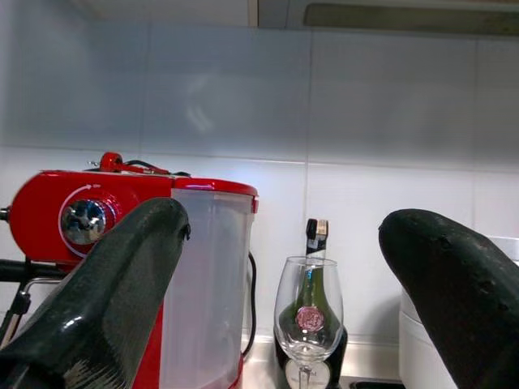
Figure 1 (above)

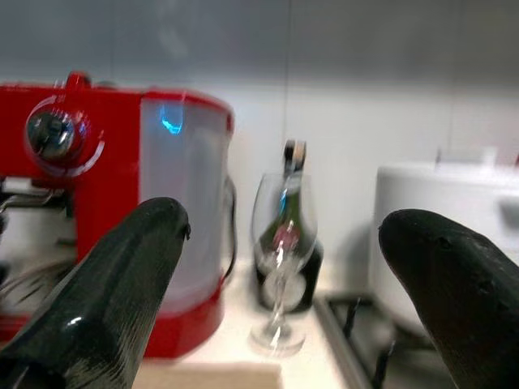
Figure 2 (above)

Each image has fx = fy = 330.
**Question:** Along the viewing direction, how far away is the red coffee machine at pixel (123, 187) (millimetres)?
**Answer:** 316 millimetres

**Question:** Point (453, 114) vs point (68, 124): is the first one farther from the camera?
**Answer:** yes

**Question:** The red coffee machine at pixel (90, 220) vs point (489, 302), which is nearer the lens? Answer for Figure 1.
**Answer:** point (489, 302)

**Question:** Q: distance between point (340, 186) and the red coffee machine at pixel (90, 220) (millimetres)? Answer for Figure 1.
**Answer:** 382 millimetres

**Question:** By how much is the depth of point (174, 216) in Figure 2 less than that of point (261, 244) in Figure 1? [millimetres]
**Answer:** 445 millimetres

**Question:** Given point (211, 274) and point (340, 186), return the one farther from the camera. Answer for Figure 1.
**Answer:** point (340, 186)

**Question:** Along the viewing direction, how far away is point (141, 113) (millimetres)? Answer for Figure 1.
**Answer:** 561 millimetres

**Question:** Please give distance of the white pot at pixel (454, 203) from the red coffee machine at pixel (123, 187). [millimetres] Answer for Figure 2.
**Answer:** 316 millimetres

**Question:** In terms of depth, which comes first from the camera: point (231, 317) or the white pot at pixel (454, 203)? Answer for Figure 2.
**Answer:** the white pot at pixel (454, 203)

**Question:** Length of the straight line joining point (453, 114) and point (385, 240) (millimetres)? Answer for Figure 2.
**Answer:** 547 millimetres

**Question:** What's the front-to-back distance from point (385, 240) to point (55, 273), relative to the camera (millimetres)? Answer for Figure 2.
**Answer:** 303 millimetres

